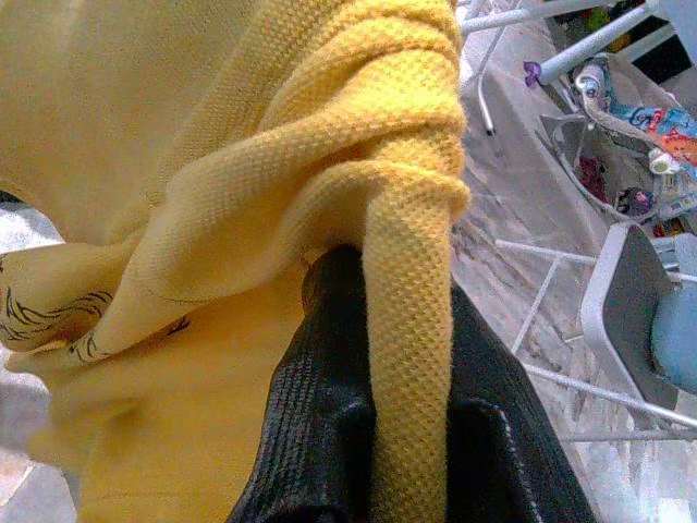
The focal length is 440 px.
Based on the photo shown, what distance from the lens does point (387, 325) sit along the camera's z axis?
5.8 cm

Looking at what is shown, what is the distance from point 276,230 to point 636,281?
41.24 inches

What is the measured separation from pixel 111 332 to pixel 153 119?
0.058m

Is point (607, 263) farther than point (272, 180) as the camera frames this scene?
Yes

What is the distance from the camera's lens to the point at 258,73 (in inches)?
2.88

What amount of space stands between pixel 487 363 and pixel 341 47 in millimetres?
48

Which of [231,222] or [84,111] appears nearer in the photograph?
[231,222]

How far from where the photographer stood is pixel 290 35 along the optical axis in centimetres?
6.8

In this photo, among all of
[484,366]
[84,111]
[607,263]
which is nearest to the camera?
[484,366]

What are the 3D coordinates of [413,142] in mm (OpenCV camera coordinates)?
(9, -16, 61)

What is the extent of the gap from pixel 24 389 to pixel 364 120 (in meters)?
0.820

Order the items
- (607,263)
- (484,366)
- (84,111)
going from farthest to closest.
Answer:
(607,263), (84,111), (484,366)

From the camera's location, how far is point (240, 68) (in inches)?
2.95

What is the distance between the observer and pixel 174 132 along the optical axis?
0.341 feet

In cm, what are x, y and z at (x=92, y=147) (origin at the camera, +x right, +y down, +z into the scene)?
(-8.0, -3.3, 13.7)

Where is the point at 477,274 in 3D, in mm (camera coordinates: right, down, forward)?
(359, 53, 1223)

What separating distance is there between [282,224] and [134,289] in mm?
49

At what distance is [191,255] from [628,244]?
1058mm

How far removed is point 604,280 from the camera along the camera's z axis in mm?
866

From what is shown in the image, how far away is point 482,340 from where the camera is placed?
2.51 inches

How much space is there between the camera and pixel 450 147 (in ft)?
0.206

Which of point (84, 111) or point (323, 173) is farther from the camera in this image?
point (84, 111)

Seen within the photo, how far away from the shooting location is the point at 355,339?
6.1 centimetres
